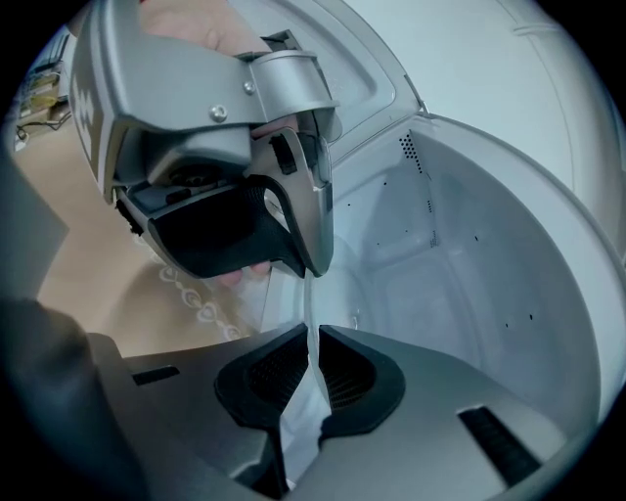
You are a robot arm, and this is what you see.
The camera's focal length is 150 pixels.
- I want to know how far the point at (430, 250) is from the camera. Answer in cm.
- 27.0 cm
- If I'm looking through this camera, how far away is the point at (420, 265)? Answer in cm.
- 28.6 cm
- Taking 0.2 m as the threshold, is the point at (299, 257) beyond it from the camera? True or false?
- false
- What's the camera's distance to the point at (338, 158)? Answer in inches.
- 6.3 in
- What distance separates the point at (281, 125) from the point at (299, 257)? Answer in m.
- 0.095 m
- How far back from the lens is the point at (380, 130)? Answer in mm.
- 128 mm
